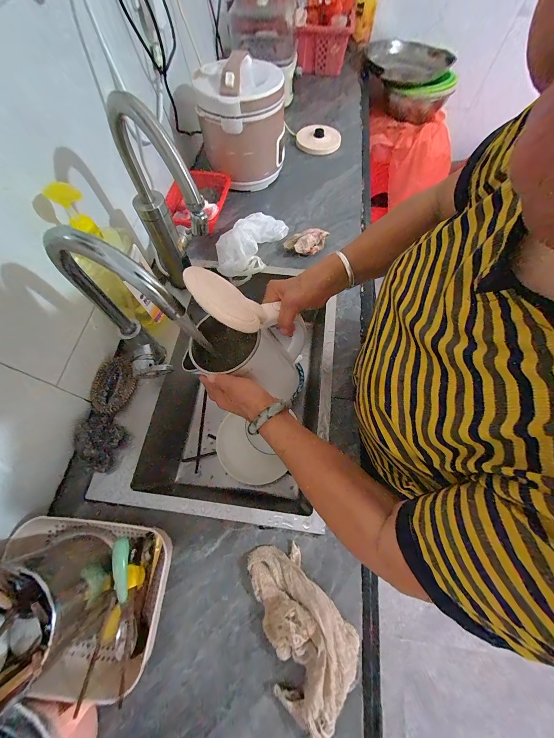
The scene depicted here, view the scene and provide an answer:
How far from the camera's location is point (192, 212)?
345mm

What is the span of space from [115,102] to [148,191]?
16.4cm

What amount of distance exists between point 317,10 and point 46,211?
4.145 ft

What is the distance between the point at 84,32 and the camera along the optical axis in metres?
0.428

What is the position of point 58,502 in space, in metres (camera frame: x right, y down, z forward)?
(-0.375, 0.230, 0.445)

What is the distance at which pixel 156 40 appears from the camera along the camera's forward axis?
57.8cm

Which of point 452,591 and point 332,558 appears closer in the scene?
point 452,591

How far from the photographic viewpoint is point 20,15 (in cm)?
33.2

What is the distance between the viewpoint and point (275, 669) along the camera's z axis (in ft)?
1.221

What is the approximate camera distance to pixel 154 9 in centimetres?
52.2

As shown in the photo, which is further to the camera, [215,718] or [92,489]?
[92,489]

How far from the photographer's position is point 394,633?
3.319 feet

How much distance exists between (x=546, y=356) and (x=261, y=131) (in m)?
0.827

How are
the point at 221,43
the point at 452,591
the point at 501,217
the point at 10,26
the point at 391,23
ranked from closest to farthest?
the point at 452,591 → the point at 501,217 → the point at 10,26 → the point at 221,43 → the point at 391,23

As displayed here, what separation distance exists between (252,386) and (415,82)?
1.510m

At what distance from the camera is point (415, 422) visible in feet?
0.736

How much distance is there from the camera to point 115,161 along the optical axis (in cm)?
62.4

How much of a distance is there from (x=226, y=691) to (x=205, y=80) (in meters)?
1.171

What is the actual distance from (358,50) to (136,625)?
1.800 metres

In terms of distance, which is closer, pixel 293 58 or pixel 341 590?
pixel 341 590

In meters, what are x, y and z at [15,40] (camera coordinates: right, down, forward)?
(-0.349, -0.439, 0.346)

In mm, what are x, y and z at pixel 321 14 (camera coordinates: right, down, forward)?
(161, -1281, 935)

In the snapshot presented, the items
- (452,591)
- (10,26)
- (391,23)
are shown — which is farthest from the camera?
(391,23)
